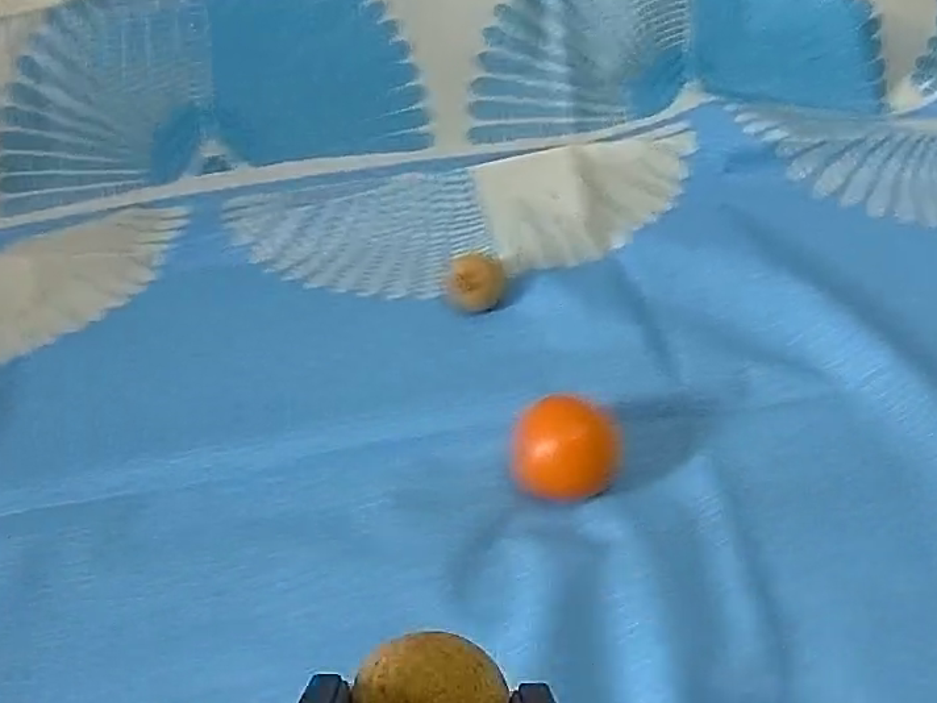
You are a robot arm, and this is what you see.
**Question:** I'd like to know the width of the small orange fruit seen at (x=563, y=449).
**Answer:** 39 millimetres

**Question:** Let me know the depth of the small orange fruit seen at (x=563, y=449).
**Answer:** 337 millimetres

